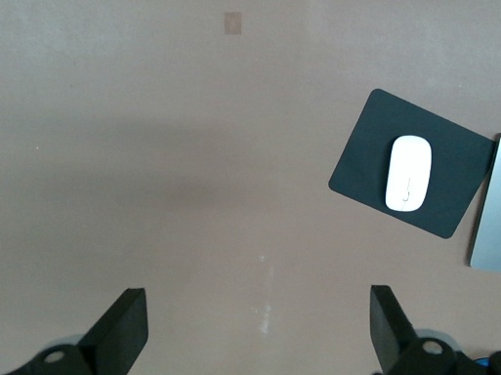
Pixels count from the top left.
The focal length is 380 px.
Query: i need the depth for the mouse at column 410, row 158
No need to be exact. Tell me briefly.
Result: About 534 millimetres.
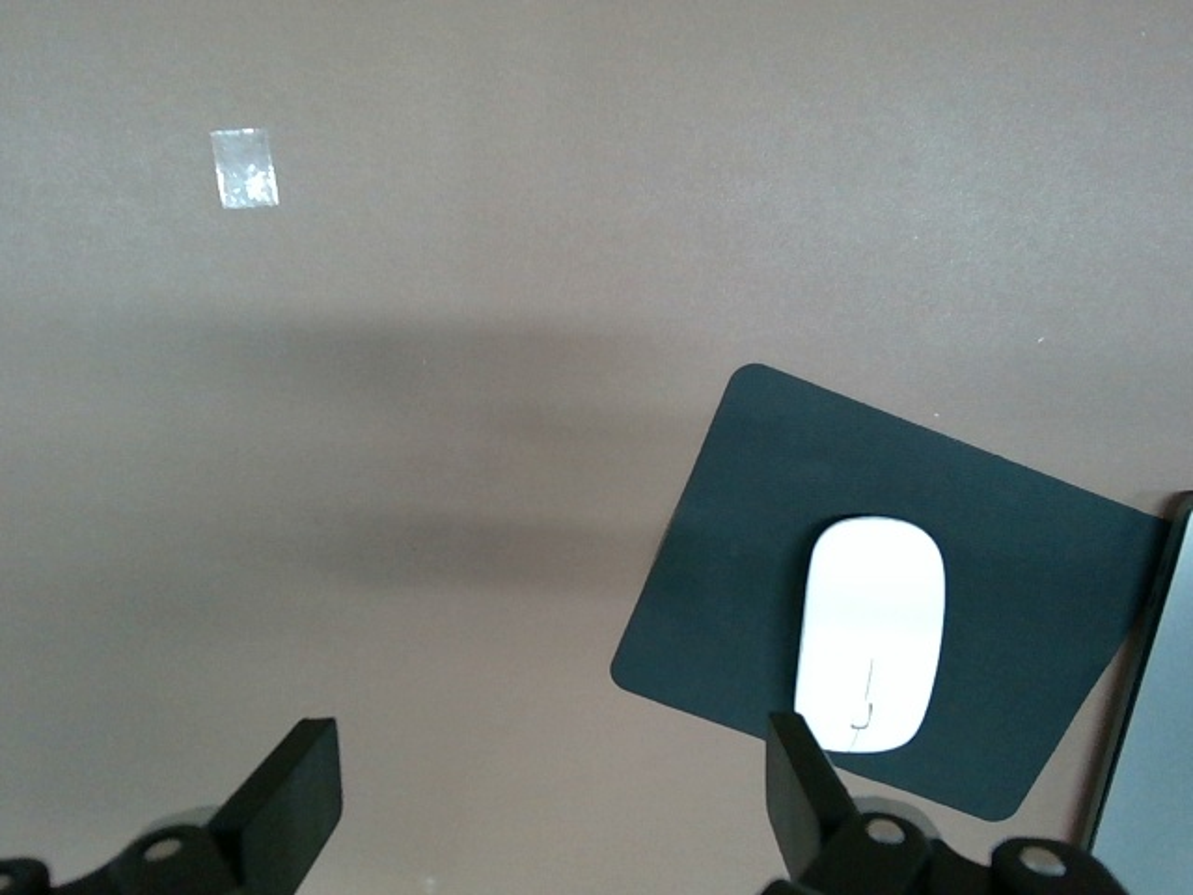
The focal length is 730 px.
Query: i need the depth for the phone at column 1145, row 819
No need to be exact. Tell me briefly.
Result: About 306 millimetres.
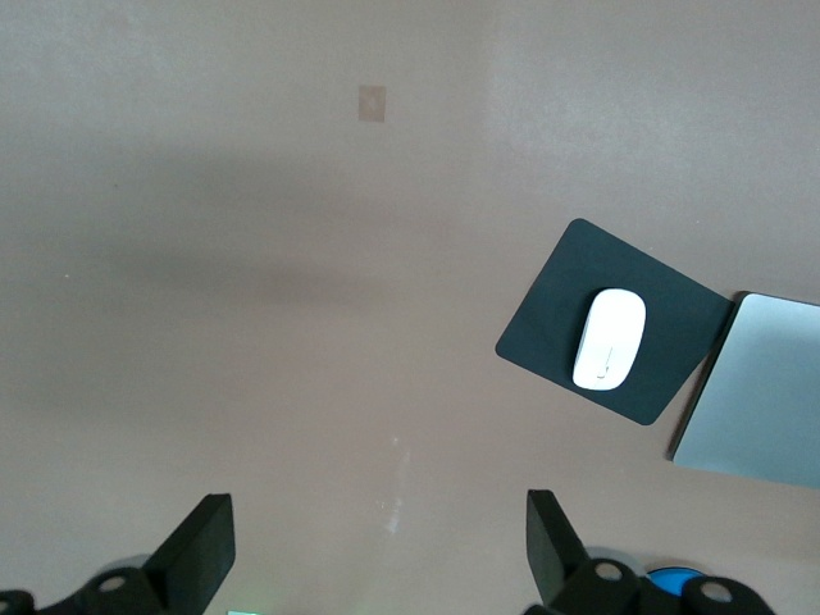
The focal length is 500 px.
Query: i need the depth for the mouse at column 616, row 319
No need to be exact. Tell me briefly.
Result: About 492 millimetres.
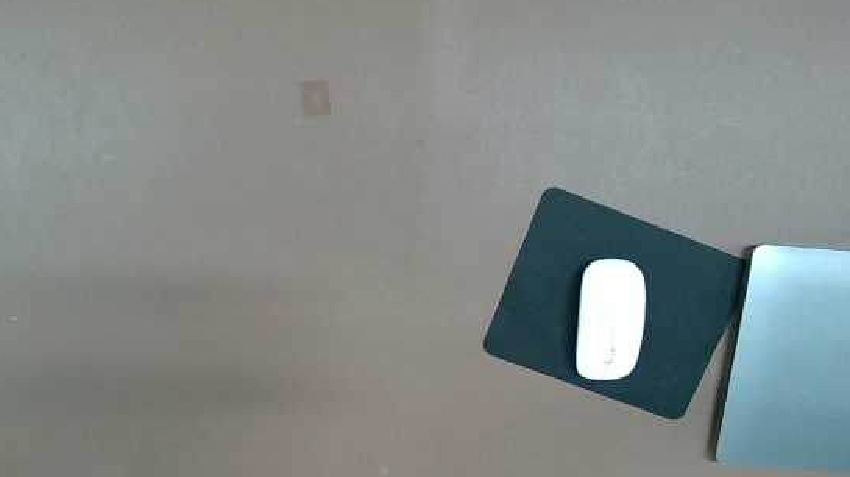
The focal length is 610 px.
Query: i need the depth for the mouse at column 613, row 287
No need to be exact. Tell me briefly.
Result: About 533 millimetres.
